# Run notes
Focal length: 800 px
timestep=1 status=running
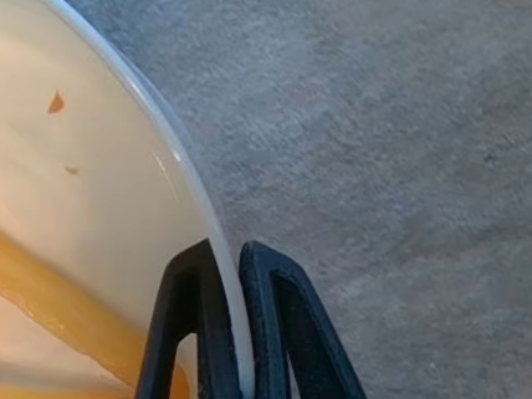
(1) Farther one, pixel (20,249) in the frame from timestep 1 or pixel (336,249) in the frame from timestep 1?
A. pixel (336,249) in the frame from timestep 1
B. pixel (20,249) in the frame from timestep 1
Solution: A
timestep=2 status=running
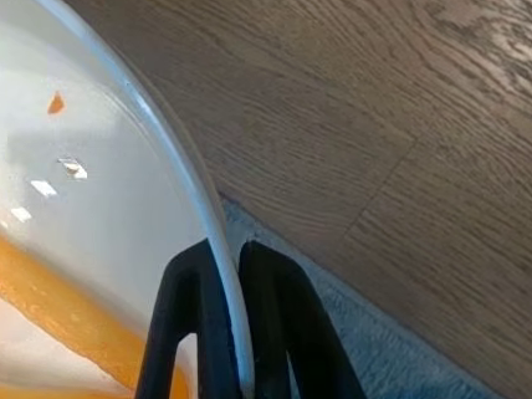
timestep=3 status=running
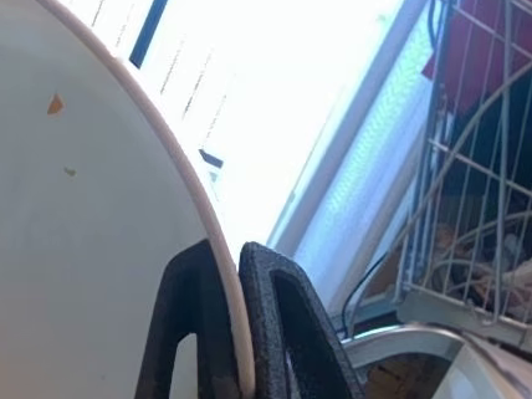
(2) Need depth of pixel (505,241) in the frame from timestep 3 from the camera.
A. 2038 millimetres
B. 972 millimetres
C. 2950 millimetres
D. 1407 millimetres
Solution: B
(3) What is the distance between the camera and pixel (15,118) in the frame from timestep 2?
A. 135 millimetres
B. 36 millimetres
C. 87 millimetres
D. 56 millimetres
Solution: A
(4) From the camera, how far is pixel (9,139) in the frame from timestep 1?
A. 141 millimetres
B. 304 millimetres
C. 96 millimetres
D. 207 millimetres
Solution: A
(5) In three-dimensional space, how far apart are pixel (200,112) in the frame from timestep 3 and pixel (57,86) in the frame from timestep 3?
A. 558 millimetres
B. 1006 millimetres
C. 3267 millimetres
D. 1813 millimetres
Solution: D
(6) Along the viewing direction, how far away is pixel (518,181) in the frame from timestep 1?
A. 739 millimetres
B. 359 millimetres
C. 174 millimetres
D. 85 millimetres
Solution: A
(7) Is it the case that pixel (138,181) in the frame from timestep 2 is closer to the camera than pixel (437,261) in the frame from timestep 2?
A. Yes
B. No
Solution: A
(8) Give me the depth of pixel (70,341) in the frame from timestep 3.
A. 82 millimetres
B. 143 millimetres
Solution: B
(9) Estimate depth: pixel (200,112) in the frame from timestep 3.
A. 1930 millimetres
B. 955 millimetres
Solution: A
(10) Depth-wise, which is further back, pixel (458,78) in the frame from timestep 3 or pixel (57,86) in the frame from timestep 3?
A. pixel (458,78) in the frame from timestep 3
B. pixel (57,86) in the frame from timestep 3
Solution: A
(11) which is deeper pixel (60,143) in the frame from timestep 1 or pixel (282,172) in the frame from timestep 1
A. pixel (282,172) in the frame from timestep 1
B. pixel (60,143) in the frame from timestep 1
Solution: A
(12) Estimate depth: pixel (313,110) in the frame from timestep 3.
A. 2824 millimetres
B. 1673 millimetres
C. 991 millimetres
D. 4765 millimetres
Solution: B
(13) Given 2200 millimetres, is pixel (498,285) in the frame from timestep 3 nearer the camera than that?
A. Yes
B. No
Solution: A
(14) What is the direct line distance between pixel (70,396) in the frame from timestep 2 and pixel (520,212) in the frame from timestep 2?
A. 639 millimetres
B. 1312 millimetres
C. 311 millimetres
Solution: A
